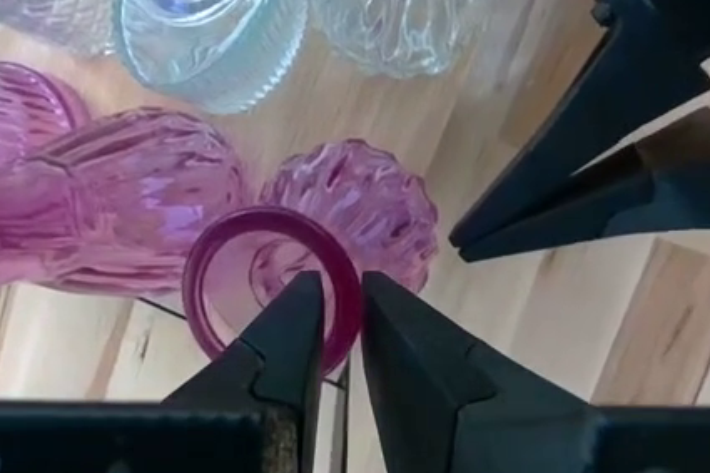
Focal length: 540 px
Input: In a straight line, how far is the pale pink vase at column 344, row 223 from the fingertips in centimetres? Spell it out.
Output: four centimetres
